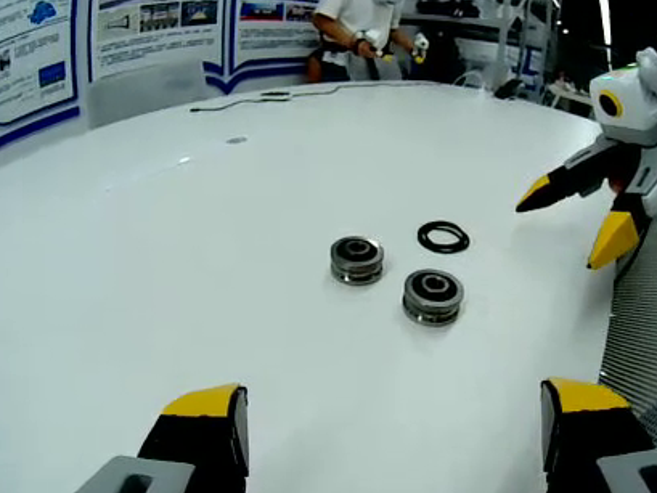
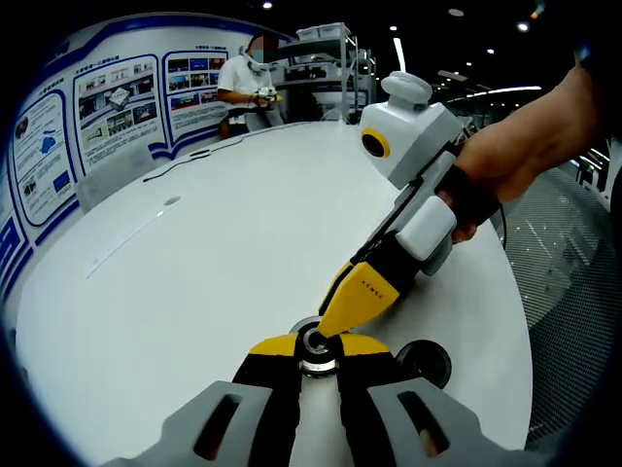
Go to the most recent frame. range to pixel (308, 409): 10 cm
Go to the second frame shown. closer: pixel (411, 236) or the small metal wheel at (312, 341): pixel (411, 236)
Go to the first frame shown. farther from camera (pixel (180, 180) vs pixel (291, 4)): pixel (291, 4)
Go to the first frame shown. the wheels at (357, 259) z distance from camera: 25 cm
